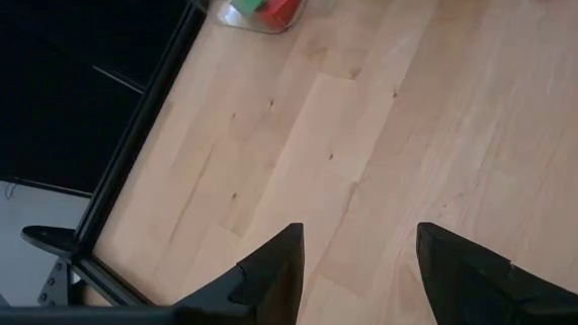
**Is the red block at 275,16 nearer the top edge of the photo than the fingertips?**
yes

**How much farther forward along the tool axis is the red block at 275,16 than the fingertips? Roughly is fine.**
320 millimeters

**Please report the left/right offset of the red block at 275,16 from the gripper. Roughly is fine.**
left 70 millimeters

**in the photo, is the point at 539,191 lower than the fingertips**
no

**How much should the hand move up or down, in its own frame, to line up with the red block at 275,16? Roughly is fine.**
up 108 millimeters

